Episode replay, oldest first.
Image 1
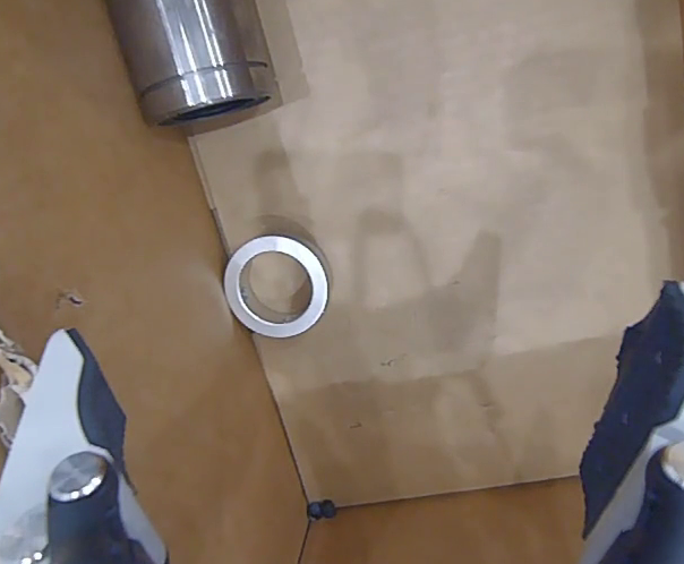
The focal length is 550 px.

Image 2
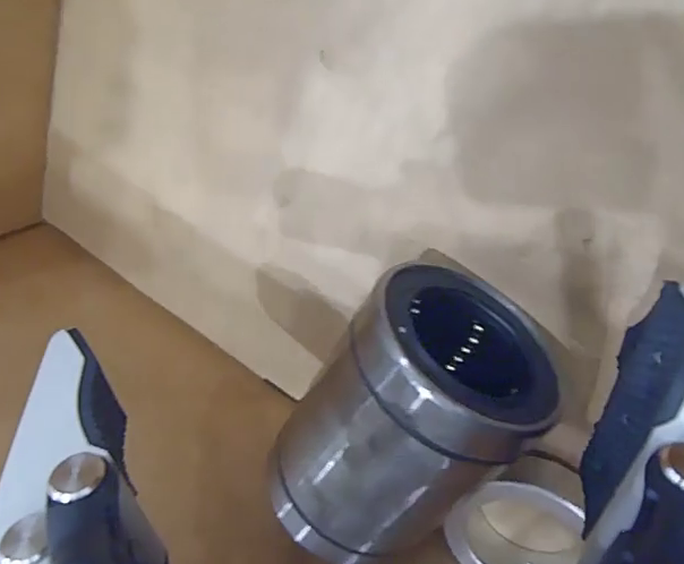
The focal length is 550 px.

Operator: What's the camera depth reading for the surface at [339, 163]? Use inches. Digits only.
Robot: 5.7
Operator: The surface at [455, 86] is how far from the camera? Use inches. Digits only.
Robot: 4.8
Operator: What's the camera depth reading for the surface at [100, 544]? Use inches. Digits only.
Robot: 2.9
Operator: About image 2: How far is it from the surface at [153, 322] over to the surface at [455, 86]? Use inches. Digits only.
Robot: 5.6
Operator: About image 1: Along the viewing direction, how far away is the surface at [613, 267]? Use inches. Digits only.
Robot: 9.2
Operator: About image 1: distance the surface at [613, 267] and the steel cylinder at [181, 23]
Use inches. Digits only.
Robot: 7.9
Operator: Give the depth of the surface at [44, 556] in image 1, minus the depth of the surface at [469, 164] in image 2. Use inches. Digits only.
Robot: -1.9
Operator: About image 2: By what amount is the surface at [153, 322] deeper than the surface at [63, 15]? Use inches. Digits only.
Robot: 1.6
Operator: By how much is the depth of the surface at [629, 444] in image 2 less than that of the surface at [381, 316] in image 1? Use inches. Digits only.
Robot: 6.9
